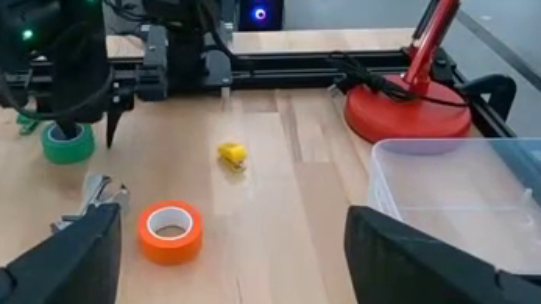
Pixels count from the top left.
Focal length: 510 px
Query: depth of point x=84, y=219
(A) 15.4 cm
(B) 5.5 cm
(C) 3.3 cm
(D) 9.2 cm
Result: D
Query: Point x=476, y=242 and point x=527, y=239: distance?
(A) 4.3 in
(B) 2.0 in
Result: B
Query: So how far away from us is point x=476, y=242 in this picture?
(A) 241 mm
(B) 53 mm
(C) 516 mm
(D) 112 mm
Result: C
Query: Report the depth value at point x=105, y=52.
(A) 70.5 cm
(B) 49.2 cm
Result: B
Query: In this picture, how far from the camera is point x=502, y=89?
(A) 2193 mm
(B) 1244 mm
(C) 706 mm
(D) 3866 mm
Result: C
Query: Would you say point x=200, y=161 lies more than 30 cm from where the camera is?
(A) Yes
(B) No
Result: A
